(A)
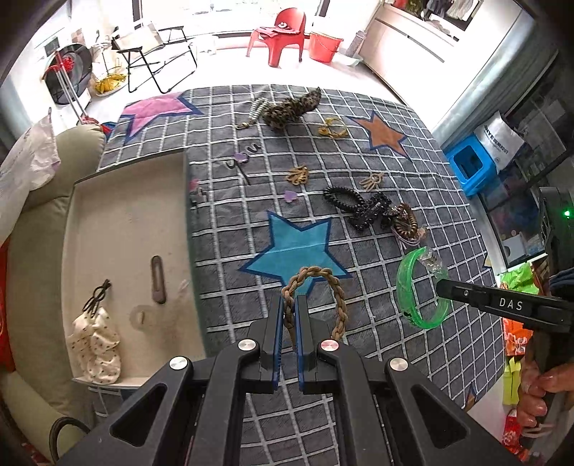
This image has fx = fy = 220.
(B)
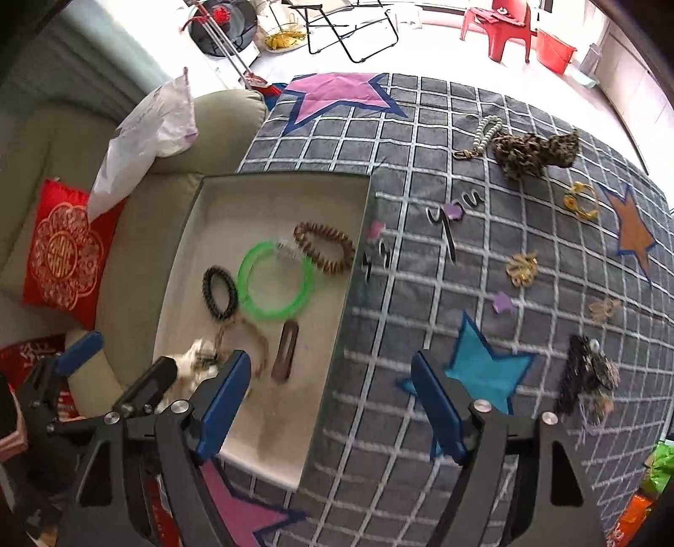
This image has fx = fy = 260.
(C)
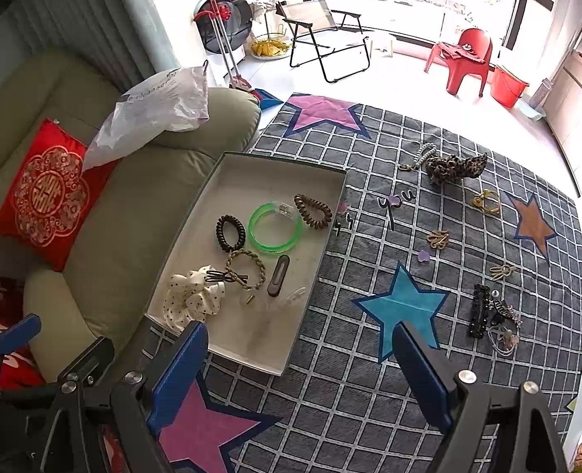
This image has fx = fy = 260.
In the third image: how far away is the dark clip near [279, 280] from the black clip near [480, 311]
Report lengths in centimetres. 29.1 cm
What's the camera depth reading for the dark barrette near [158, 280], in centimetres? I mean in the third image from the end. 22.9 cm
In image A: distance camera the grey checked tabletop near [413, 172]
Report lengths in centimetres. 37.9 cm
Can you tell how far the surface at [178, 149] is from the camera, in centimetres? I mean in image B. 40.3 cm
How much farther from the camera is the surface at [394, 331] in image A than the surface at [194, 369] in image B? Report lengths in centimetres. 3.9 cm
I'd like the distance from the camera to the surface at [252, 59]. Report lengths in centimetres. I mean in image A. 142.2 cm
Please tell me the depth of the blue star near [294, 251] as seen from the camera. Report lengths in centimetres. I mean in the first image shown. 27.9 cm
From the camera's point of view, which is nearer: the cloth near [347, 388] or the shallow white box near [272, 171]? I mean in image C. the cloth
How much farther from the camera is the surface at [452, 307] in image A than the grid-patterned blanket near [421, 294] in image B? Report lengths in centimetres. 7.6 cm
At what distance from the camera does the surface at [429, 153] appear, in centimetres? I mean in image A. 42.8 cm
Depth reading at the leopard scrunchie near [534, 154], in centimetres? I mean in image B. 17.0 cm
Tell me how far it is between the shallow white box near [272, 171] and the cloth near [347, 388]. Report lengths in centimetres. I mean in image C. 33.6 cm
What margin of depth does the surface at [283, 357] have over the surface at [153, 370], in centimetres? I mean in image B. 11.3 cm
